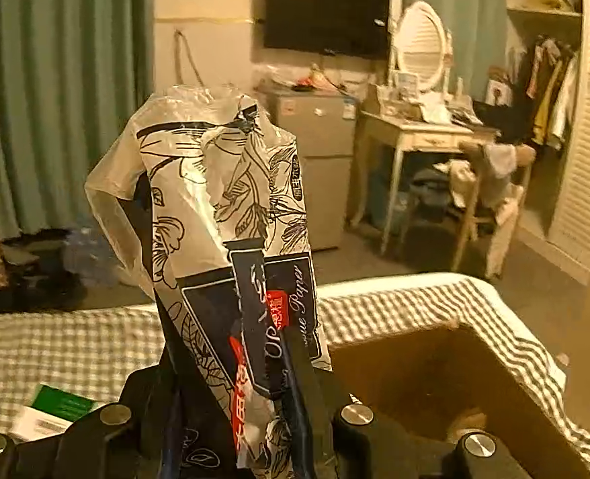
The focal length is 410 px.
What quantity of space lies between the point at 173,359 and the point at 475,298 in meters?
0.796

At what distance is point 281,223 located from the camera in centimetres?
11.0

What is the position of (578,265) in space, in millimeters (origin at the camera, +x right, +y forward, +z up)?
(1729, 2073, -157)

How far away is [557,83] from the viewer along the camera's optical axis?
2147 mm

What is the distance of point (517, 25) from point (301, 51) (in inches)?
66.73

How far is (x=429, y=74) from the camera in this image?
2.259m

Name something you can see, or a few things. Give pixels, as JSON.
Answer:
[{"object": "tissue pack", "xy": [226, 243]}]

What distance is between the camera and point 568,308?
1818 millimetres

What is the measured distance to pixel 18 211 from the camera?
6.262 ft

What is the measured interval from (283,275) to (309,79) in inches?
82.92

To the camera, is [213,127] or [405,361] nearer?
[213,127]

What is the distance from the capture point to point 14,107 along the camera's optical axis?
66.33 inches

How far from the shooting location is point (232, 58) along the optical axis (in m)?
1.971

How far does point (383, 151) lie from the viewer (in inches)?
84.47

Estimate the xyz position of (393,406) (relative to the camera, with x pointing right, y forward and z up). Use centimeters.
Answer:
(14.0, 52.6, -22.6)

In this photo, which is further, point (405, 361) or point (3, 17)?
point (3, 17)

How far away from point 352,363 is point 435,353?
12.8cm

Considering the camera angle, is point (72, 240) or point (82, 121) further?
point (82, 121)
